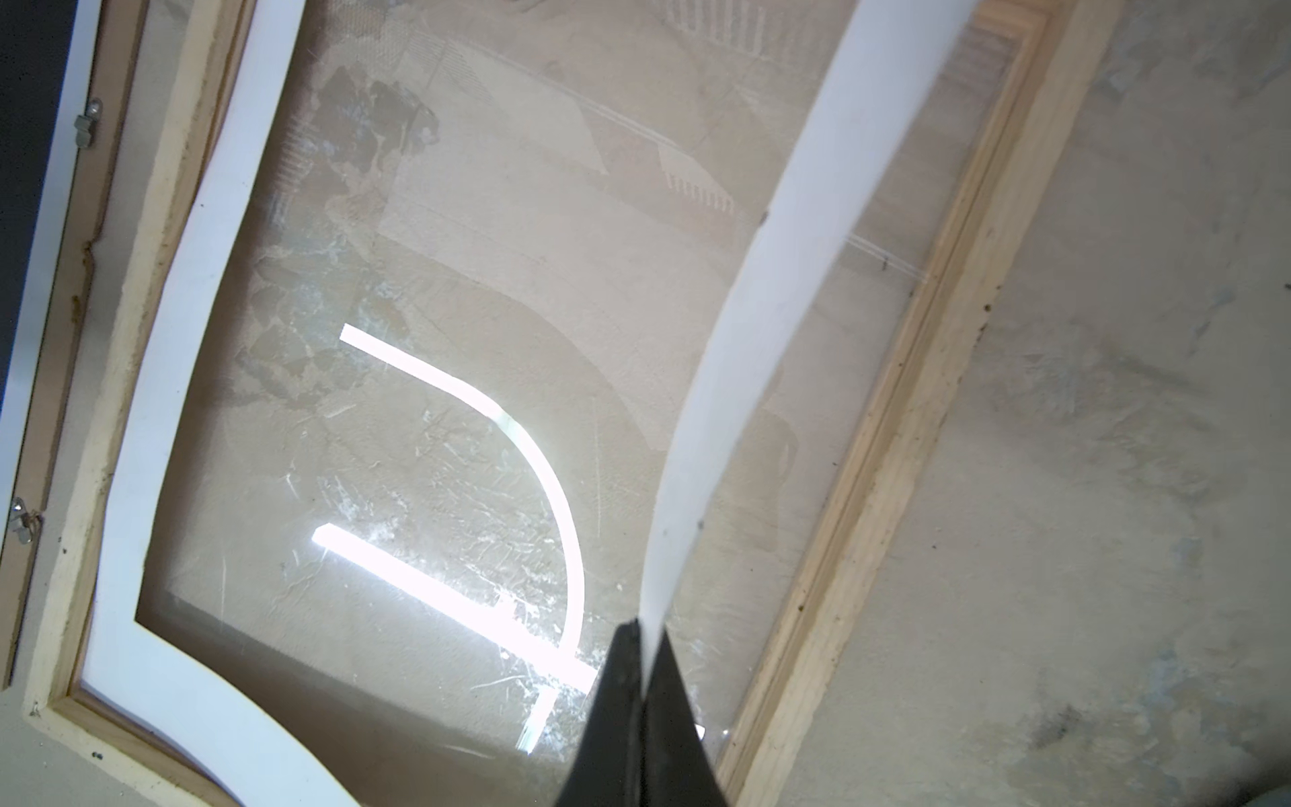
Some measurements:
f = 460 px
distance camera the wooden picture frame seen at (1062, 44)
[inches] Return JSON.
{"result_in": 5.8}
